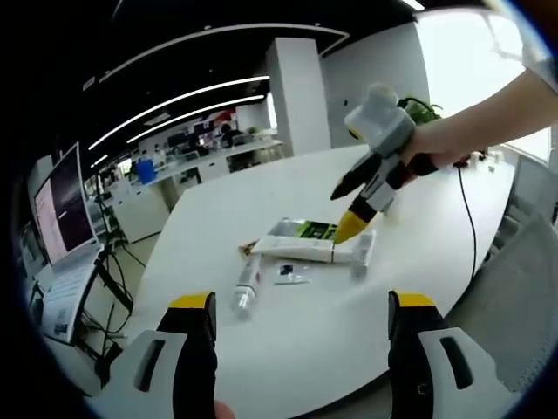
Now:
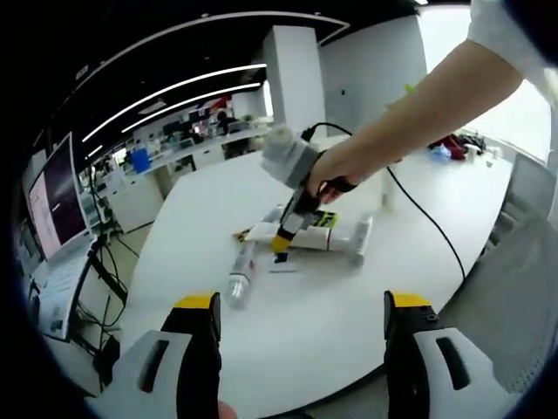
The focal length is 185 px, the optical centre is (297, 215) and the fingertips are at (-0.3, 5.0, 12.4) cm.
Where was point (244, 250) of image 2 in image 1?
[250, 263]
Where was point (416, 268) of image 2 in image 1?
[420, 276]
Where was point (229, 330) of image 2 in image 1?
[234, 339]
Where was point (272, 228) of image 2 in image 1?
[278, 240]
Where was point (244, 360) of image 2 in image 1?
[247, 368]
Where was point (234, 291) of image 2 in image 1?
[241, 302]
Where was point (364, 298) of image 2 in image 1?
[368, 307]
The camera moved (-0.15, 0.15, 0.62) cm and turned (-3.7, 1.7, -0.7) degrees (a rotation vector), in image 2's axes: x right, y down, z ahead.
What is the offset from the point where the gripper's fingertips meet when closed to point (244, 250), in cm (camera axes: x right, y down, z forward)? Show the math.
In image 1: (250, 263)
Lens distortion: small
Corrected for the turn = (250, 263) rotated by (3.7, -1.7, 0.7) degrees = (244, 250)
Parallax in x = 244 - 244 = 0 px, too small to triangulate
Depth by eye ~ 30.0 cm
Right of the camera ~ -8.9 cm
Down from the camera ~ 6.0 cm
From the fingertips = (right, down, depth) - fingertips = (-8.9, 6.0, 30.0) - (-0.3, 5.0, 12.4) = (-8.6, 1.0, 17.6) cm
Between the fingers? no
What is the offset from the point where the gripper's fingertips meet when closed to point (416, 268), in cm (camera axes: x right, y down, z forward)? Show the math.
In image 1: (420, 276)
Lens distortion: too large to triangulate
Depth by eye ~ 24.6 cm
Right of the camera ~ 19.3 cm
Down from the camera ~ 8.6 cm
From the fingertips = (right, down, depth) - fingertips = (19.3, 8.6, 24.6) - (-0.3, 5.0, 12.4) = (19.6, 3.6, 12.2) cm
Between the fingers? no
